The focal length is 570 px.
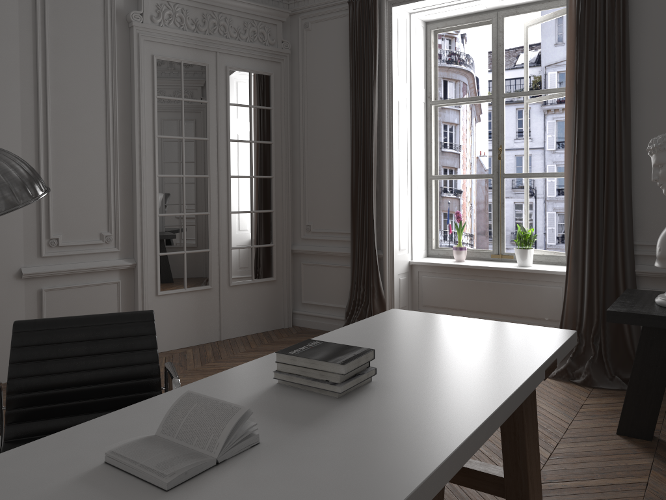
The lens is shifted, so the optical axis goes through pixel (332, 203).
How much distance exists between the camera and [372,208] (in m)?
5.19

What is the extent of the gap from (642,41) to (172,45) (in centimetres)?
368

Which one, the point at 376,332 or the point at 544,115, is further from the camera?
the point at 544,115

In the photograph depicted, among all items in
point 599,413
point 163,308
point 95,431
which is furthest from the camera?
point 163,308

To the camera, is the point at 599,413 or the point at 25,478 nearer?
the point at 25,478

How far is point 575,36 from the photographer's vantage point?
4.21m

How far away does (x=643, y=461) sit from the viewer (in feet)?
9.40

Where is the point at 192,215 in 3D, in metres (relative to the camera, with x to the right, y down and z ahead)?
(-1.24, 0.10, 5.08)

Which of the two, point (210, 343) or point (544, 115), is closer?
point (210, 343)

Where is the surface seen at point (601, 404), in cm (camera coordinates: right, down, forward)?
(170, 127, 363)

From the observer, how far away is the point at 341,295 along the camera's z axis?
553 centimetres

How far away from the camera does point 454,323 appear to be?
2.64m

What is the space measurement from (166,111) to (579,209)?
3404 mm

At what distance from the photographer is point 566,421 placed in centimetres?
337

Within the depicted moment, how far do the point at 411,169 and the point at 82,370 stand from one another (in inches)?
154

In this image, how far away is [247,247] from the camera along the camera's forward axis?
5.43 meters

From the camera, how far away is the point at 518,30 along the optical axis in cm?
800

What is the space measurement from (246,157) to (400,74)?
1630 millimetres

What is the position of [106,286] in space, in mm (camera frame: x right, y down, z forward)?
(-1827, 674, 4647)

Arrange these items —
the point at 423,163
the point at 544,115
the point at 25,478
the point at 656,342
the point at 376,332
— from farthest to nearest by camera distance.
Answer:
the point at 544,115
the point at 423,163
the point at 656,342
the point at 376,332
the point at 25,478

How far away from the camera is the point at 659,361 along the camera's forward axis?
3.06 meters

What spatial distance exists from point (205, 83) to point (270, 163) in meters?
0.98

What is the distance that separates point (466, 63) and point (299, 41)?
11.3 feet
